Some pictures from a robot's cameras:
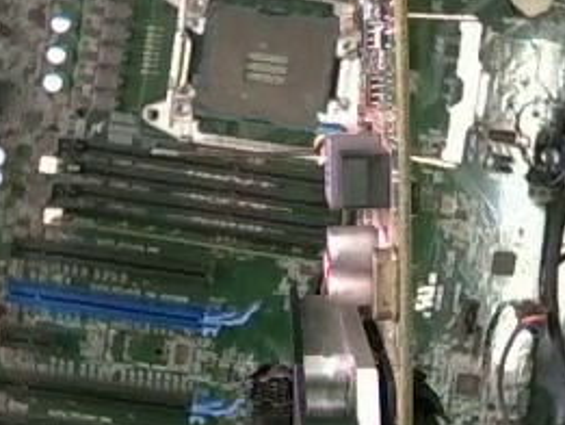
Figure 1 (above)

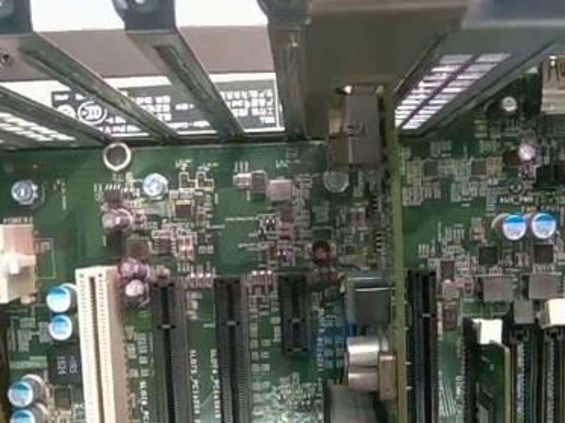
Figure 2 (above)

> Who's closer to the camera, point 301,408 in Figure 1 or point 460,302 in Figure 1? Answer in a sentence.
Measured from the camera, the closer of point 301,408 in Figure 1 and point 460,302 in Figure 1 is point 301,408 in Figure 1.
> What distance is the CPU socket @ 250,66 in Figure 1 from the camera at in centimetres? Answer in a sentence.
Seen from the camera, the CPU socket @ 250,66 in Figure 1 lies at a depth of 38 centimeters.
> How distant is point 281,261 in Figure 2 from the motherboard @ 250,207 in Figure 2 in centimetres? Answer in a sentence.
The 3D distance between the motherboard @ 250,207 in Figure 2 and point 281,261 in Figure 2 comes to 2 centimeters.
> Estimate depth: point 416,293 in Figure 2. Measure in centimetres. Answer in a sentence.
From where the picture was taken, point 416,293 in Figure 2 is about 19 centimeters away.
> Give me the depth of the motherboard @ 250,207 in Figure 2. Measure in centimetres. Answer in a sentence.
Relative to the camera, the motherboard @ 250,207 in Figure 2 sits at a depth of 20 centimeters.
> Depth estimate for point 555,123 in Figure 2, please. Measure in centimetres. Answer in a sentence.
The picture puts point 555,123 in Figure 2 at a depth of 19 centimeters.
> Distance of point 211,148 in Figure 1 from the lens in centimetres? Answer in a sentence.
From where the picture was taken, point 211,148 in Figure 1 is about 38 centimeters away.
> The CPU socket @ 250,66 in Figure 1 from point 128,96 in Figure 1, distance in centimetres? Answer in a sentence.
As the crow flies, the CPU socket @ 250,66 in Figure 1 to point 128,96 in Figure 1 is 6 centimeters.
